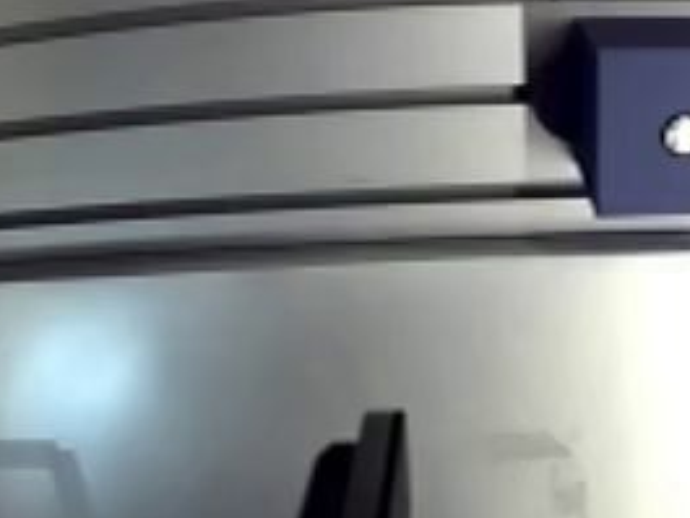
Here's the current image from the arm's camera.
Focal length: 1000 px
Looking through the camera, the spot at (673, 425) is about 0.53 m away.
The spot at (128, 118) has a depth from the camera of 0.50 m.
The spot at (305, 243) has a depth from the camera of 0.51 m.
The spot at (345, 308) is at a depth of 0.51 m.
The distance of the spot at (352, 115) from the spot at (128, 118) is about 0.12 m.
